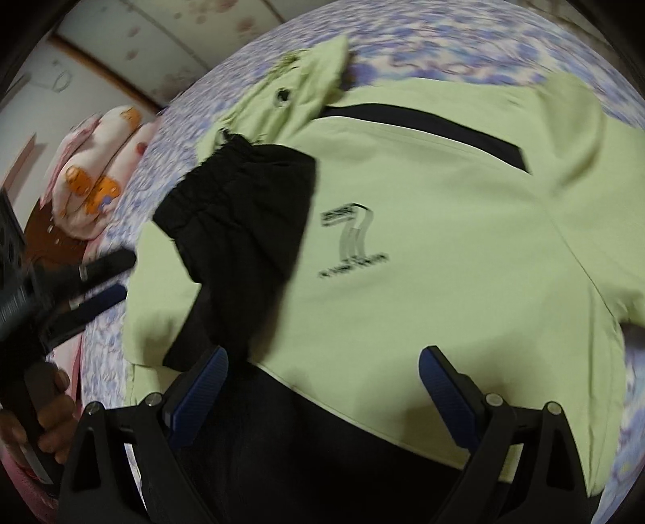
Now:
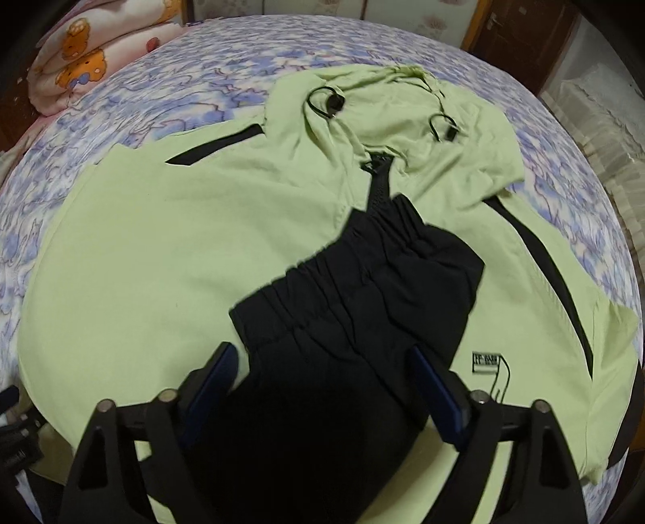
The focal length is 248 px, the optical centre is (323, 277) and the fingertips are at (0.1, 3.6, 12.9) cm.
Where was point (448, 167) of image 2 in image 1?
[284, 120]
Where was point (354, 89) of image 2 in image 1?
[242, 112]
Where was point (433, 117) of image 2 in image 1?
[277, 94]
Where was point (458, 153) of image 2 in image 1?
[286, 107]
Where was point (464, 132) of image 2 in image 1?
[292, 88]
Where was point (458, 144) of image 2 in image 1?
[287, 100]
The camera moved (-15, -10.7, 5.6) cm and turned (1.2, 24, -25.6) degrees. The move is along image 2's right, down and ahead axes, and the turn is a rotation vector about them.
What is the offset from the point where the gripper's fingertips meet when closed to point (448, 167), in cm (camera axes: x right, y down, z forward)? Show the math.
Match in image 1: (284, 120)
Lens distortion: too large to triangulate
Depth by eye ≈ 16.1 cm
Right of the camera ≈ 9.7 cm
Down from the camera ≈ -8.6 cm
Offset = (right, down, depth) − fingertips = (9.7, -8.6, 16.1) − (0.1, 3.6, 12.9) = (9.6, -12.2, 3.2) cm
If I closed now, would that point be between the fingertips? no
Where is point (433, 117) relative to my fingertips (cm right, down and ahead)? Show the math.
Match in image 1: (277, 94)
Lens distortion: too large to triangulate
Depth by eye ≈ 17.4 cm
Right of the camera ≈ 10.0 cm
Down from the camera ≈ -14.5 cm
Offset = (right, down, depth) − fingertips = (10.0, -14.5, 17.4) − (0.1, 3.6, 12.9) = (9.9, -18.1, 4.5) cm
If I closed now, would that point be between the fingertips? no
